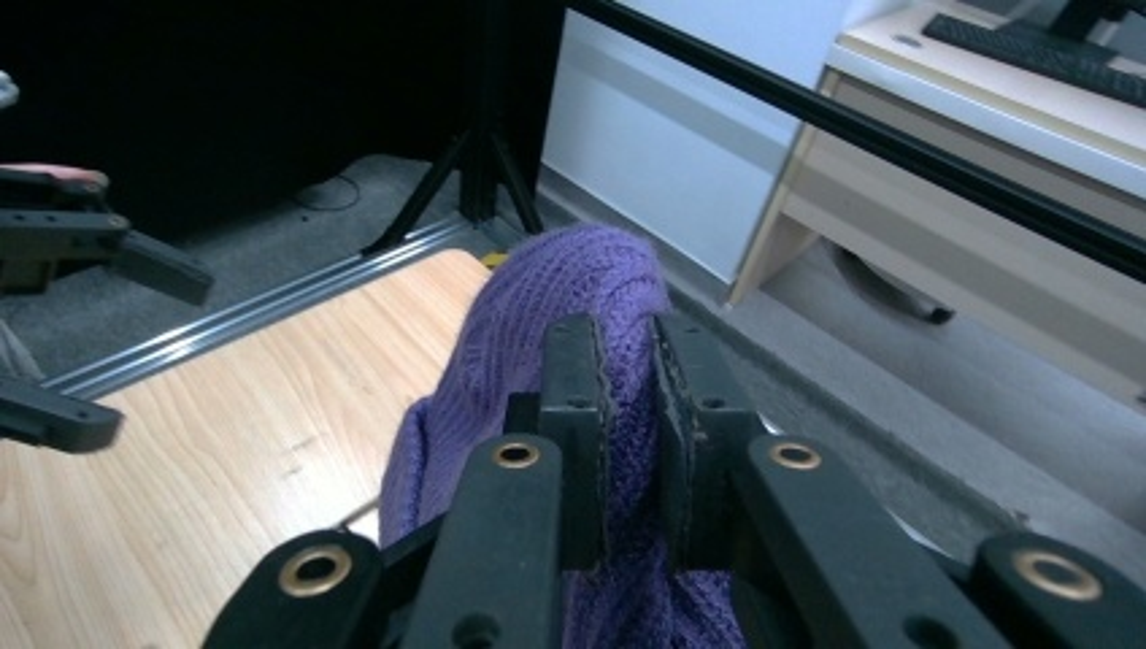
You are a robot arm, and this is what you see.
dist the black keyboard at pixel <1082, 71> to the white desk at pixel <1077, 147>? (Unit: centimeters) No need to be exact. roughly 26cm
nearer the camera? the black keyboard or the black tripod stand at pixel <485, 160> the black keyboard
